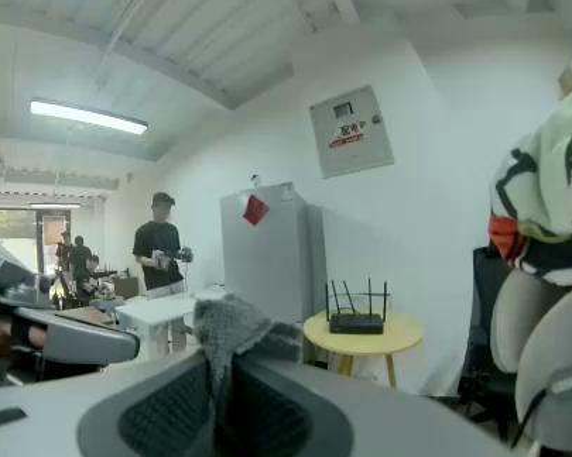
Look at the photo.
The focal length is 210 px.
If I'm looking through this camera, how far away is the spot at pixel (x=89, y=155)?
Around 2.519 metres.
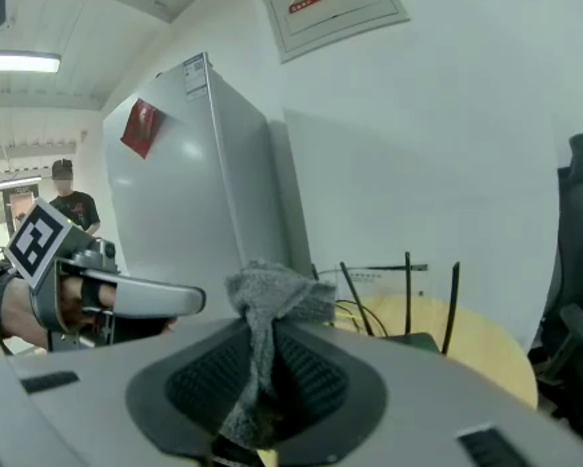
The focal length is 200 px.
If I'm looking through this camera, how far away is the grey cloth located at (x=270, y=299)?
Around 0.104 metres.
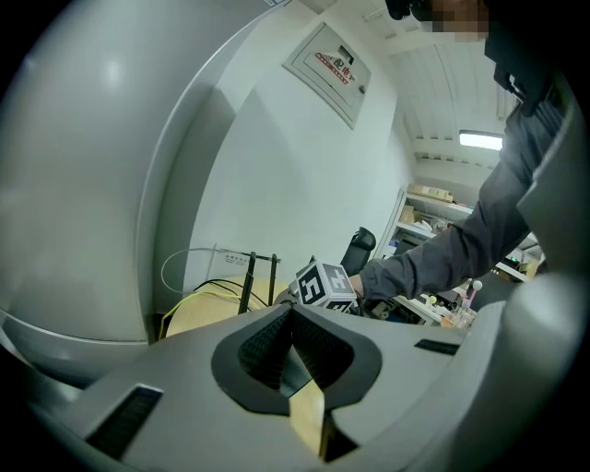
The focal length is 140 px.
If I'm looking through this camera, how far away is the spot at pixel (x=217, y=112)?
Around 0.406 metres.
